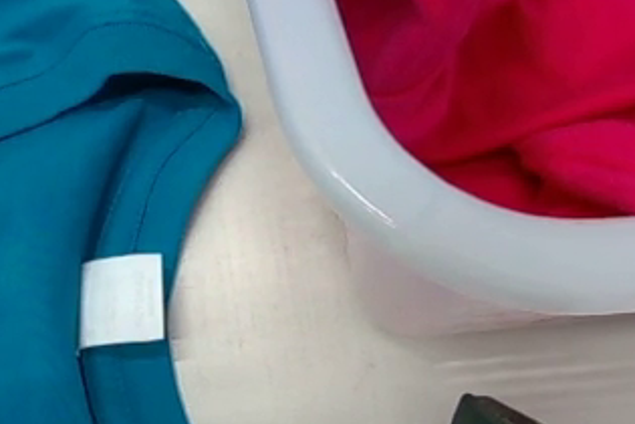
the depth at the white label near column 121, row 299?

20.3cm.

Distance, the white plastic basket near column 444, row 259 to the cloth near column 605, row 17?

15.5cm.

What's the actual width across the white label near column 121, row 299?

2.1cm.

